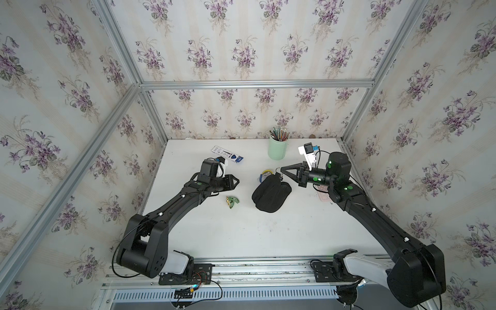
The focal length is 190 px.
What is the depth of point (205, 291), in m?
0.72
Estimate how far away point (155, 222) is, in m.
0.45
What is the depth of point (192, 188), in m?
0.62
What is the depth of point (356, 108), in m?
1.09
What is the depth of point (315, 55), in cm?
89.2
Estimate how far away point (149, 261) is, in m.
0.42
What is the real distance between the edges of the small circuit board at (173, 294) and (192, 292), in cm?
7.2
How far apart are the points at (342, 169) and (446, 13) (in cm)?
67.3
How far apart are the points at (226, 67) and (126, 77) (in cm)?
47.1
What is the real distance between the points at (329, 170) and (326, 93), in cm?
60.7
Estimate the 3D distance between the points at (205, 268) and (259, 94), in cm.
87.6
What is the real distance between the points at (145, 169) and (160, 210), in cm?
65.7
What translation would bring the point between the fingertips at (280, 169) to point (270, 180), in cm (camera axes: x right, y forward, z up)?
-3.7, 3.6, -4.4
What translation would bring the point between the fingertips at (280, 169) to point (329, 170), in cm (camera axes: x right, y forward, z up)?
14.0, -9.8, 0.5
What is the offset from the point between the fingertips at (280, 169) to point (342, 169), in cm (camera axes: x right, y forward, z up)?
16.3, -14.1, 1.1
